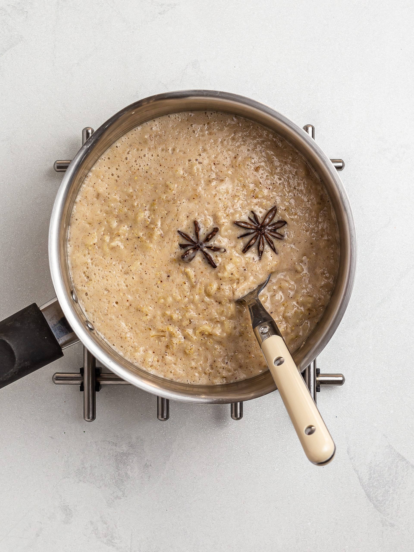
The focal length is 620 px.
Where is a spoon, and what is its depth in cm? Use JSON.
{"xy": [290, 382], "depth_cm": 32.1}
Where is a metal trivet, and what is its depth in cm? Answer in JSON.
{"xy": [100, 378], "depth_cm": 43.4}
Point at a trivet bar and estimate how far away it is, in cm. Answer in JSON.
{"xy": [90, 131], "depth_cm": 42.6}
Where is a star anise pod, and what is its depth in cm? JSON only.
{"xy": [261, 231], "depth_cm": 39.0}
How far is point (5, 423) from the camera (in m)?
0.45
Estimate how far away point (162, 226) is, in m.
0.39
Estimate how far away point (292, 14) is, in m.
0.45
